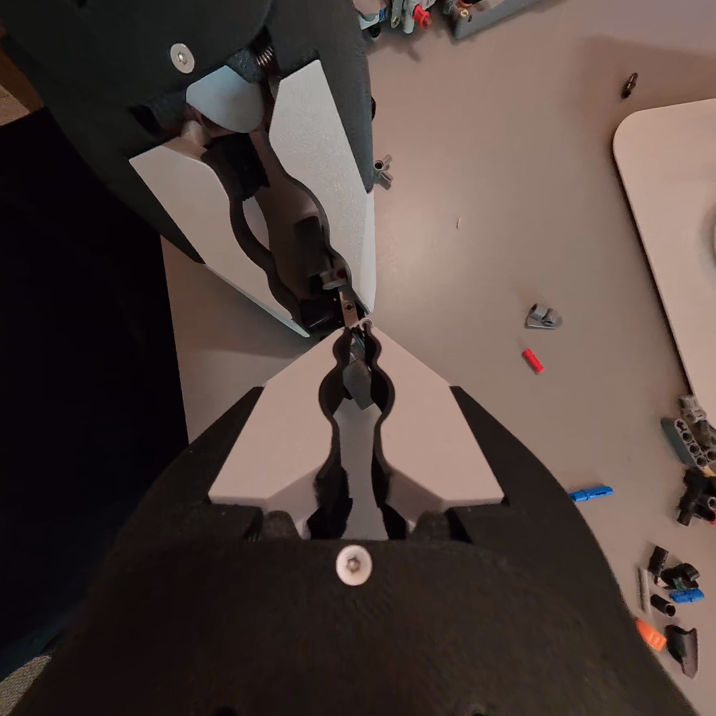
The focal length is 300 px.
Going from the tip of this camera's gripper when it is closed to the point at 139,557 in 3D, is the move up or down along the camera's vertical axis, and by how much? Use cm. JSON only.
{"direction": "down", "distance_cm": 5.0}

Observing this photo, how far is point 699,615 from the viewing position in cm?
17.6

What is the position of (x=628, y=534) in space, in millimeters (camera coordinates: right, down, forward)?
(161, 105, 179)

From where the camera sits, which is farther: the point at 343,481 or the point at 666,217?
the point at 666,217

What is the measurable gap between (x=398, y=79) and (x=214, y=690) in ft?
0.946

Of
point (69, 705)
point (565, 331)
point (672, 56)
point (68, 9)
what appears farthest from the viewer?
point (672, 56)

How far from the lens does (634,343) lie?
7.60 inches

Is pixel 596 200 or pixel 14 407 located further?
pixel 596 200

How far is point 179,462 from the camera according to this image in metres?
0.071

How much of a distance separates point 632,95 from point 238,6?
280 mm

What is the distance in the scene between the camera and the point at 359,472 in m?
0.174

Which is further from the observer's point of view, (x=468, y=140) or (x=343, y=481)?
(x=468, y=140)

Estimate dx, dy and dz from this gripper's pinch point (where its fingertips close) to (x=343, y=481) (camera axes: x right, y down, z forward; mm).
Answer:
(-9, 86, 19)

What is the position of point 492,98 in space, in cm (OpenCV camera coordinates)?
(9.3, -17.9, 20.7)

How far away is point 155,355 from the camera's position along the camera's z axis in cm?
17.7

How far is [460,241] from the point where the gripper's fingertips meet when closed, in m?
0.099

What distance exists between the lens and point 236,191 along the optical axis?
0.118 meters

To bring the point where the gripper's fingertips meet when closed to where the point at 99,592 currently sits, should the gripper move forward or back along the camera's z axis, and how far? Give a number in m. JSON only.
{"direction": "back", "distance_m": 0.103}

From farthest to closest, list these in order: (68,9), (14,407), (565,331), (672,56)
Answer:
(672,56) > (565,331) > (14,407) > (68,9)

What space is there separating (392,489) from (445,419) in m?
0.024

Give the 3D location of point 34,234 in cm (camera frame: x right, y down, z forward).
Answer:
(-19.2, -7.4, 17.8)

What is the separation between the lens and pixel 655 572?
173mm

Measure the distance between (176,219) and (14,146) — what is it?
0.783 ft

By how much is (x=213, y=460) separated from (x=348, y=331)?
7.7 cm

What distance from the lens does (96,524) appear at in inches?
6.67

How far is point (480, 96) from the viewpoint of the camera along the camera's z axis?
20.6 centimetres

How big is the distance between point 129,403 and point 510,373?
0.228m
